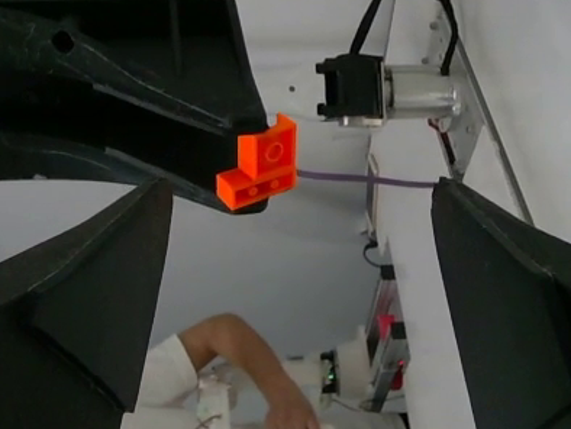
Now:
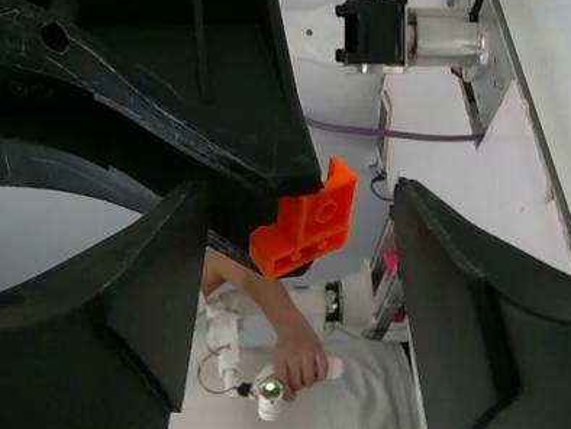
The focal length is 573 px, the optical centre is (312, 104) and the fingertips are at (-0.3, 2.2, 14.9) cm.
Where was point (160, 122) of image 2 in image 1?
[143, 94]
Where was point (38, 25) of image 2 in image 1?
[50, 33]
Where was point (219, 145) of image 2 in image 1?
[188, 102]
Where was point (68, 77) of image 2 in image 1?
[73, 74]
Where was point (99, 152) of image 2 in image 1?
[97, 141]
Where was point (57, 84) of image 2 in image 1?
[63, 89]
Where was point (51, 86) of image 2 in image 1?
[58, 94]
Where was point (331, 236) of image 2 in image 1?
[281, 177]
